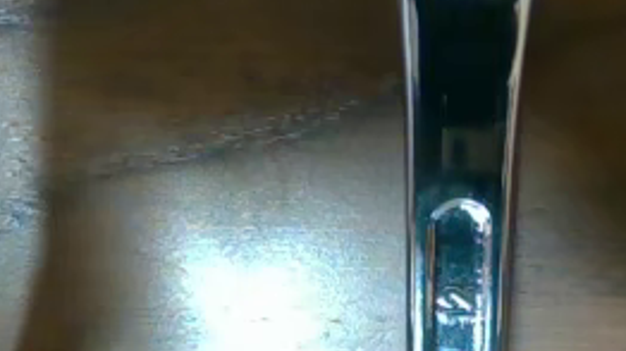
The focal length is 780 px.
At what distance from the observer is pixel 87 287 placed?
0.09 meters

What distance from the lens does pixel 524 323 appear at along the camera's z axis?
8.4 centimetres

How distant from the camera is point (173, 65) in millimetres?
76

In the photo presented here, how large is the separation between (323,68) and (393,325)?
3.1 cm

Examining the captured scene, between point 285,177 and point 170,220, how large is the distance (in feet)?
0.04

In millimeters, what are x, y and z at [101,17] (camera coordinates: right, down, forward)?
(-19, -15, 75)

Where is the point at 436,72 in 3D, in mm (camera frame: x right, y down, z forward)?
(11, -9, 71)

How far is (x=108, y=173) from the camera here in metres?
0.08

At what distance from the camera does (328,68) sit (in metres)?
0.07

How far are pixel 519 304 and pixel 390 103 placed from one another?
27 millimetres

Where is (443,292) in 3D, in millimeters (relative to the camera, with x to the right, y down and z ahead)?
(14, 12, 79)

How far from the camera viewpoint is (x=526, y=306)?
0.271ft

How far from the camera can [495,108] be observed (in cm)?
7.2

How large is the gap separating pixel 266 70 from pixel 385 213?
0.062 feet

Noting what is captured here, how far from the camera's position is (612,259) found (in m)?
0.08

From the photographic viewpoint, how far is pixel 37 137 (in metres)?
0.08

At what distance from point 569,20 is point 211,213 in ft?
0.13

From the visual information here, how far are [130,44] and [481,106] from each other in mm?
33
